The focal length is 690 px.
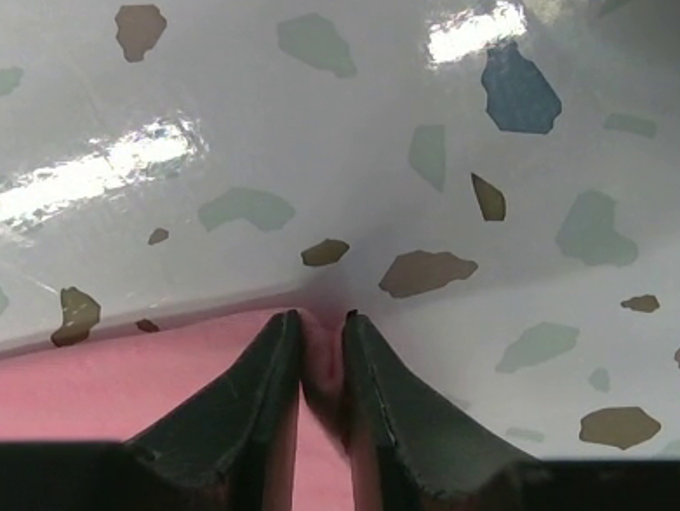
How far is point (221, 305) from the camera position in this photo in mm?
155

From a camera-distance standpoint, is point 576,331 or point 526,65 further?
point 576,331

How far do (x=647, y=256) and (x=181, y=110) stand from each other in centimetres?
10.3

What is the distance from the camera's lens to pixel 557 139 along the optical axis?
0.438 feet

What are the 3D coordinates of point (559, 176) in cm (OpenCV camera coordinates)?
(4.4, -1.6, 13.8)

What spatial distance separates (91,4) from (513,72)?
0.076m

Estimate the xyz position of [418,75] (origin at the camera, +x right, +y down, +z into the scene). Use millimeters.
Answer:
(14, -33, 126)

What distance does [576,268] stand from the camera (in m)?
0.151

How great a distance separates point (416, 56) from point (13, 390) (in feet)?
0.406

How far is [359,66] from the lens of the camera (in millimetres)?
125

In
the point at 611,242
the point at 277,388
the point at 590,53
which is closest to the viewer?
the point at 277,388

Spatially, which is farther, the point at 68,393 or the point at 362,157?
the point at 68,393

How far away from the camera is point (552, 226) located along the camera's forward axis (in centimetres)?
14.5

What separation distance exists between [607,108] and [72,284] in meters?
0.117

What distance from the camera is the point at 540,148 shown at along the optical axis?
5.30 inches

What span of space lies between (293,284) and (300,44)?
0.053m

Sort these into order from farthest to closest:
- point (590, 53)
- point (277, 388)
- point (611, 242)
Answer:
point (611, 242)
point (590, 53)
point (277, 388)

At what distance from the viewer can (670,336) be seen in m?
0.162

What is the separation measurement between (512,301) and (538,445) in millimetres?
50

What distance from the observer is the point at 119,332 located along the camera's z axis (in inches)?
6.24

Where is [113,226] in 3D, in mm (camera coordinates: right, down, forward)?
(-48, -6, 143)

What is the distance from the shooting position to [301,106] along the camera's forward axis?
0.423 ft
